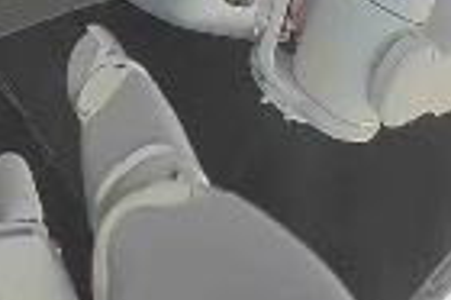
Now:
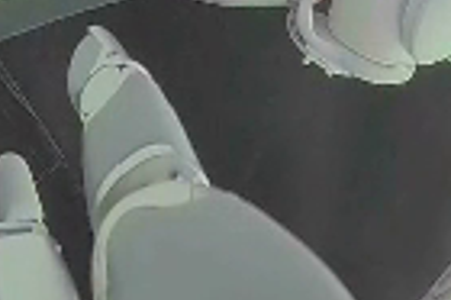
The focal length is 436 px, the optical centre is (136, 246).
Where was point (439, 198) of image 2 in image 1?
[430, 195]
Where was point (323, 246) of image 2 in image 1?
[314, 244]
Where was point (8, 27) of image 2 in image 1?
out of view
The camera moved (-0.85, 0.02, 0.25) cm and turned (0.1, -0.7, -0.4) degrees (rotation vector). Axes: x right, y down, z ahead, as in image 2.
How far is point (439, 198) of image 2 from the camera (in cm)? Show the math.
In image 1: (430, 195)
Lens distortion: too large to triangulate
Estimated depth ≈ 108.9 cm
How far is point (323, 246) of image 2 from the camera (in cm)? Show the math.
In image 1: (314, 244)
Lens distortion: too large to triangulate
Estimated depth ≈ 114.8 cm
